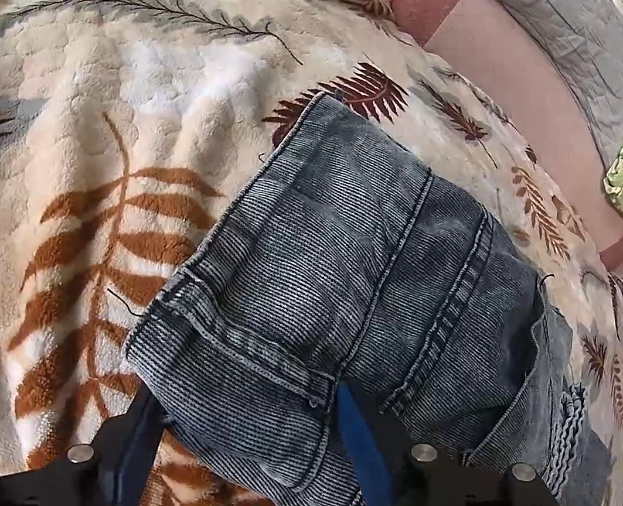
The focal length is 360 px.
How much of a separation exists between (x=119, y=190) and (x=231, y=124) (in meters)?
0.069

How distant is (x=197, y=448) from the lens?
87mm

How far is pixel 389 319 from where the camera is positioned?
0.128 meters

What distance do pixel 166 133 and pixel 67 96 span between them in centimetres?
5.1

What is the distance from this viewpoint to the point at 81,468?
5.3 cm

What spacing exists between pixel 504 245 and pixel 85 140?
0.646 feet

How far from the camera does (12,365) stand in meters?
0.080

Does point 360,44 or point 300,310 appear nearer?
point 300,310

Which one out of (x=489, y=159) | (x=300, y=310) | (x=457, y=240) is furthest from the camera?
(x=489, y=159)

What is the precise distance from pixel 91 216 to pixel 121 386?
6.2 cm

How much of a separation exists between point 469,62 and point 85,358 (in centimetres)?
69.8

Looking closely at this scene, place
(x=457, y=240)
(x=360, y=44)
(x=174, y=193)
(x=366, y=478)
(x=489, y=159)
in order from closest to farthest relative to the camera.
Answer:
(x=366, y=478)
(x=174, y=193)
(x=457, y=240)
(x=360, y=44)
(x=489, y=159)

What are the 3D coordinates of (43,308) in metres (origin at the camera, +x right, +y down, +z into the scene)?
(-0.085, 0.016, 0.090)

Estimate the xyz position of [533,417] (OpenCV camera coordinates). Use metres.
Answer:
(0.108, 0.071, 0.132)

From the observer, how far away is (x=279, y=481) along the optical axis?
8.8 cm

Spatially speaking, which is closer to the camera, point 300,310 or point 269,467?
point 269,467

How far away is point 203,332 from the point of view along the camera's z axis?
9.1 cm

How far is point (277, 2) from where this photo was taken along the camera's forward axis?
27.1 cm

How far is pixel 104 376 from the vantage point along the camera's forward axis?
9.6cm

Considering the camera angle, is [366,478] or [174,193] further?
[174,193]

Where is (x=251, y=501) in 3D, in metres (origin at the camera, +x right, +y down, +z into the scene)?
(-0.018, 0.089, 0.105)

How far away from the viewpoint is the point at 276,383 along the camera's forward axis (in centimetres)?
9.5

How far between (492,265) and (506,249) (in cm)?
1.9
